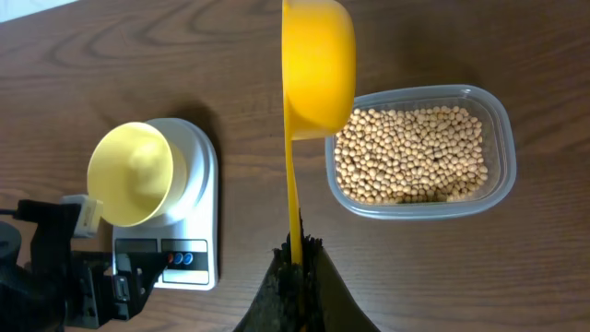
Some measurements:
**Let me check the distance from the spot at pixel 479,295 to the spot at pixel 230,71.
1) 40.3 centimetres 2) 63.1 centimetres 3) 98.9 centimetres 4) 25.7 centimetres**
1

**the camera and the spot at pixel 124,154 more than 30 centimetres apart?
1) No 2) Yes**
2

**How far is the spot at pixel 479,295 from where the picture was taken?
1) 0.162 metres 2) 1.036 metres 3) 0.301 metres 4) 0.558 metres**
3

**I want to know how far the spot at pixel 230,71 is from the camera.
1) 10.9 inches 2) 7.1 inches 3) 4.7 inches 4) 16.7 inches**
4

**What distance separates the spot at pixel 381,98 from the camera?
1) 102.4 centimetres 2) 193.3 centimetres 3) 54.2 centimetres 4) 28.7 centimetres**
4

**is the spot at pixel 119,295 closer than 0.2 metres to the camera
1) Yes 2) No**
2

